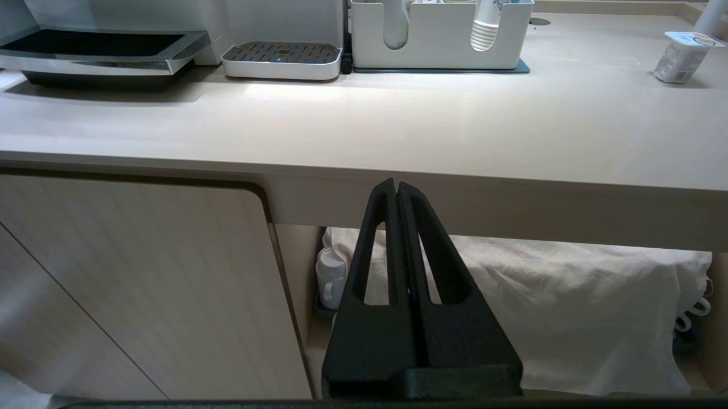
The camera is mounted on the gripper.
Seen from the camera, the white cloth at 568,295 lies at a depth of 70 centimetres.
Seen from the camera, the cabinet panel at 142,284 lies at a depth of 62 centimetres.
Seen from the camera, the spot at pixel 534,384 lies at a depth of 74 centimetres.
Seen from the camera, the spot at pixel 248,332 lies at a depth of 70 centimetres.
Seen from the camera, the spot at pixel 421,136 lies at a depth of 47 centimetres.
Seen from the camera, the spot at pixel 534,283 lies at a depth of 71 centimetres.
